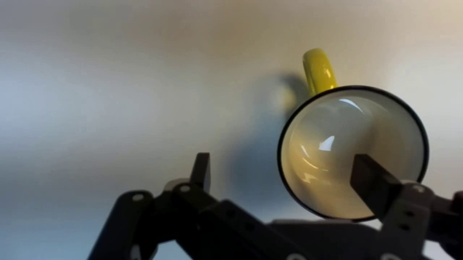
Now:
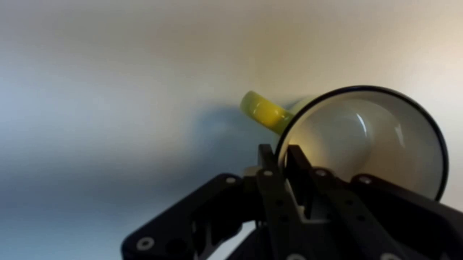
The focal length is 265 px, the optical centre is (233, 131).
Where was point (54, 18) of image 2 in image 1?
[66, 64]
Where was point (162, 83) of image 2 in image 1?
[165, 92]
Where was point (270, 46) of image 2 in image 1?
[245, 34]
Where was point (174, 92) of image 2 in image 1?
[176, 98]
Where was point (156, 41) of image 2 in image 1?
[150, 59]
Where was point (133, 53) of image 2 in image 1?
[135, 75]
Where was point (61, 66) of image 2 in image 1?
[82, 102]
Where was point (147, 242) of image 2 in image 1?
on the gripper
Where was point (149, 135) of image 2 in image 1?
[166, 139]
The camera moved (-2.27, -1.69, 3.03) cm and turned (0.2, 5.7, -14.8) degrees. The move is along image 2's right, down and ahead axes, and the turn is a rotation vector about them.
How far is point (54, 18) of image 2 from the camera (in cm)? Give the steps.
Match in image 1: (66, 64)
Lens distortion: small
Without the rotation = (66, 64) rotated by (-0.2, -5.7, 14.8) degrees = (52, 14)
Parallax in y = 14 - 18 = -4 px, too small to triangulate
Estimated depth ≈ 26.2 cm
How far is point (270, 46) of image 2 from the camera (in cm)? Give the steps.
Match in image 1: (245, 34)
Lens distortion: small
Without the rotation = (245, 34) rotated by (-0.2, -5.7, 14.8) degrees = (243, 38)
Parallax in x = 243 - 270 = -27 px
Pixels from centre = 243 - 233 = 10 px
Depth = (focal length · move right - pixels from centre · move ahead) / parallax = (265 · (-2.27) - 10 · 3.03) / (-27) = (-601.55 - 30.3) / (-27) = -631.85 / (-27) = 23.4 cm
